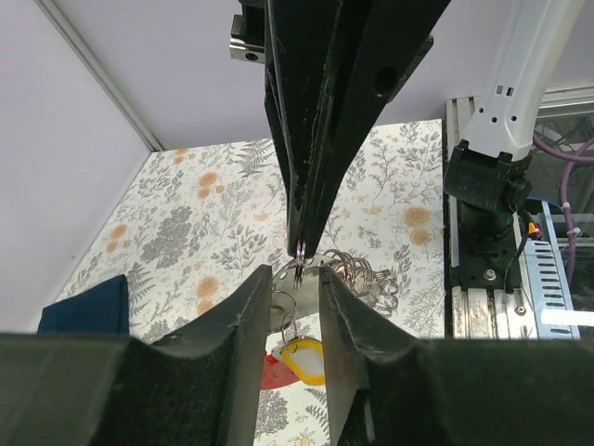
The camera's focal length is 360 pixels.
Estimate the distance from the camera to the point at (x=208, y=32). Somewhere near 702 mm.
Estimate the distance from the camera to the point at (x=426, y=241). Somewhere near 527 mm.
Estimate the distance from the camera to the point at (x=300, y=268). Somewhere near 160 mm.
